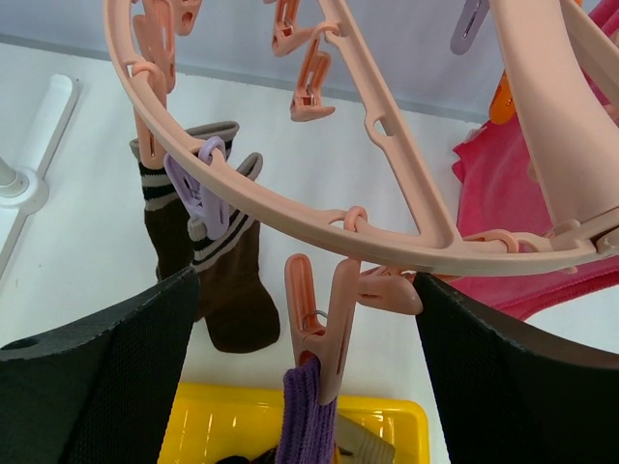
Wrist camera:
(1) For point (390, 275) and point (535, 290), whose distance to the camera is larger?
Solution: point (535, 290)
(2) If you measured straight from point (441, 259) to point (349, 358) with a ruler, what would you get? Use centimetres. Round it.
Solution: 35 centimeters
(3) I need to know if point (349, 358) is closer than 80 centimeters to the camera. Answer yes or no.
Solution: yes
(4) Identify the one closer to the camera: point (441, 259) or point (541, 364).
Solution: point (541, 364)
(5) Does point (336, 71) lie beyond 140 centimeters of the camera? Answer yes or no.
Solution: no
